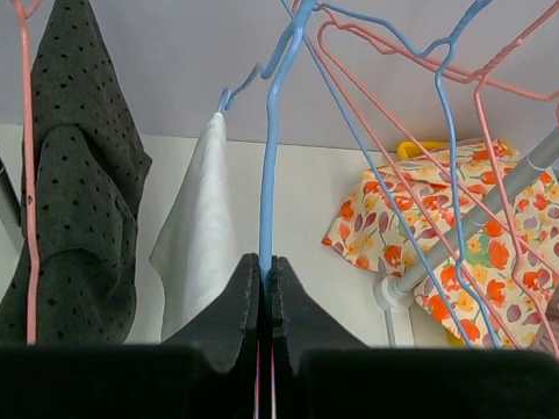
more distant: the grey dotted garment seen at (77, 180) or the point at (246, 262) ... The grey dotted garment seen at (77, 180).
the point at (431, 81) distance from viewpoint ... 0.725 m.
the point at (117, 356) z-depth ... 0.033 m.
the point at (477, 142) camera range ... 0.813 m.
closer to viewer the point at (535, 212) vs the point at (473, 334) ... The point at (473, 334).
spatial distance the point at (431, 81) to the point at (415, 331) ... 0.395 m.
